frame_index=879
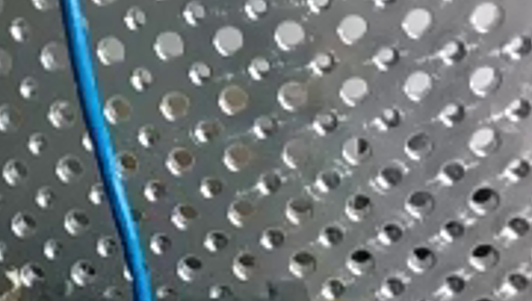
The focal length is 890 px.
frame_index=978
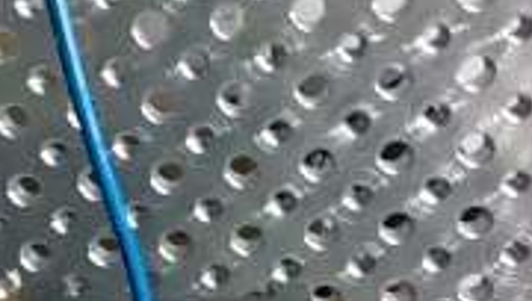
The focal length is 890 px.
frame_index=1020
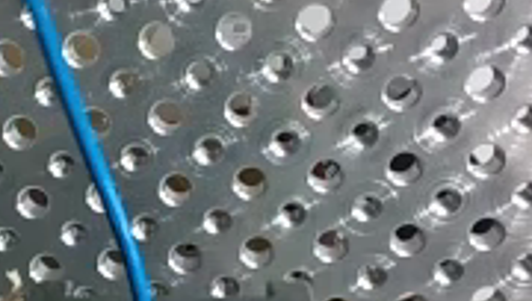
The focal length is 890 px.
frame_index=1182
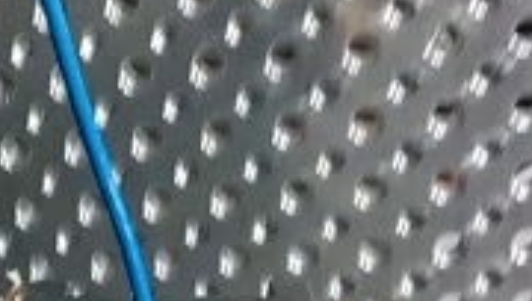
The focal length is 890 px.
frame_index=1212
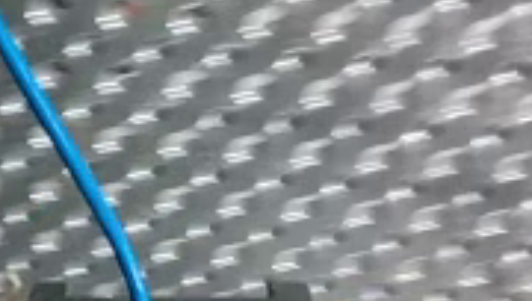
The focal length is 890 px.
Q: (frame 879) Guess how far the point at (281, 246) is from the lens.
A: The point at (281, 246) appears at a camera distance of 0.314 meters.
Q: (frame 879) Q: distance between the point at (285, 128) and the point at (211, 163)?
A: The estimated distance from the point at (211, 163) to the point at (285, 128) is 0.028 meters.
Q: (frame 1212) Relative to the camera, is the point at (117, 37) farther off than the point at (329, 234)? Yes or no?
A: No
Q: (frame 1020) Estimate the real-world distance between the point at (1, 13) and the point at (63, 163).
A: From the point at (1, 13) to the point at (63, 163) it is 0.043 meters.
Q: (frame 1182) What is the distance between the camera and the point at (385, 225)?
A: In camera coordinates, the point at (385, 225) has a depth of 0.254 meters.
